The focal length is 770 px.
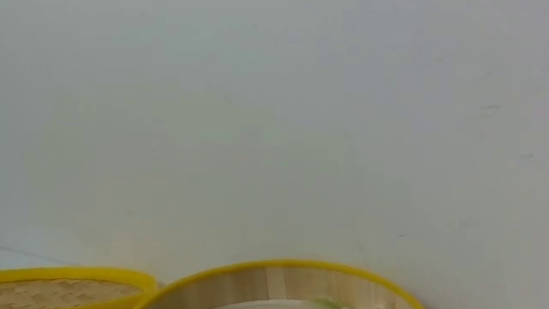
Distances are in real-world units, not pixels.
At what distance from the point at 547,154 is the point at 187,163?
1.135ft

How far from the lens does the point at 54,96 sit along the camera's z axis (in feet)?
2.81

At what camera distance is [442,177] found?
65.4cm

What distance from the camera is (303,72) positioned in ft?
2.25

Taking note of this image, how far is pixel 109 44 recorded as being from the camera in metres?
0.79

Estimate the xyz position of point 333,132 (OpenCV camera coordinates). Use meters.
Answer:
(0.052, -0.019, 0.691)

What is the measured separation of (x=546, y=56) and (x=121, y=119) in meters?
0.43

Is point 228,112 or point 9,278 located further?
point 9,278

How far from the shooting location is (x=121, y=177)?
84.7 cm

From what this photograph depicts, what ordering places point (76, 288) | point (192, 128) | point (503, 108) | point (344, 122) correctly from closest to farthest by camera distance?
point (503, 108) → point (344, 122) → point (192, 128) → point (76, 288)

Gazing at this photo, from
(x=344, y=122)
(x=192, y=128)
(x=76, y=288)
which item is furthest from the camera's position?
(x=76, y=288)

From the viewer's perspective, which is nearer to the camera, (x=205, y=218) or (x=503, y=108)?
(x=503, y=108)

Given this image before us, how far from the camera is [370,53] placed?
648 millimetres

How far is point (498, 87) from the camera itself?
0.61 meters

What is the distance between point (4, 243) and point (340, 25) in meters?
0.59

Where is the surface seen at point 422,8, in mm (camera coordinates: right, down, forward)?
(112, -111, 614)

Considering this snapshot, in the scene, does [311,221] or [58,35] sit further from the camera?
[58,35]

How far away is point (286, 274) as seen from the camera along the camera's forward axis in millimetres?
751

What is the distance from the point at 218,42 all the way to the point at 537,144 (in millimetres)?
289

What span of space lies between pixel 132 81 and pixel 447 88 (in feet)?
1.07

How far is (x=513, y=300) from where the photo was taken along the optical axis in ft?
2.16

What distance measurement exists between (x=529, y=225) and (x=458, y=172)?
67mm

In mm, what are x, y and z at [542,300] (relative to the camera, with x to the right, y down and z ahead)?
(214, 117, 646)
